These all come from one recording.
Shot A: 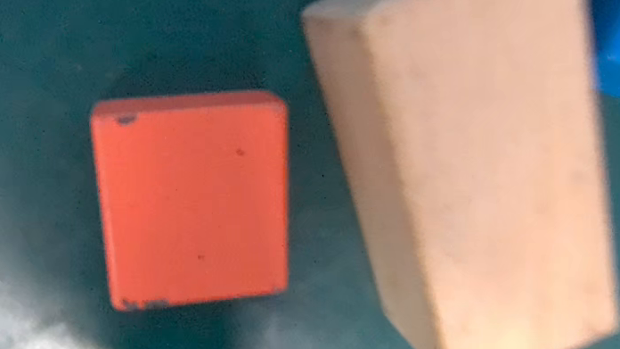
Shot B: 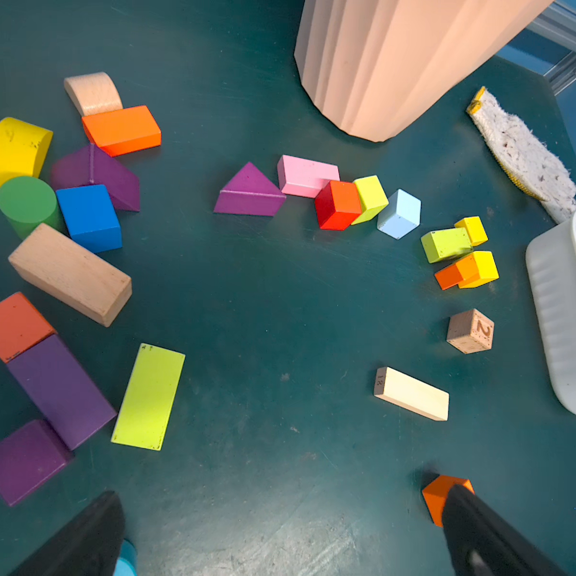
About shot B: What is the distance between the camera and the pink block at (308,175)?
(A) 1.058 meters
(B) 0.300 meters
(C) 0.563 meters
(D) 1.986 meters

(B)

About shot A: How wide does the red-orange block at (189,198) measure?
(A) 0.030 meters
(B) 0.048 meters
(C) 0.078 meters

(A)

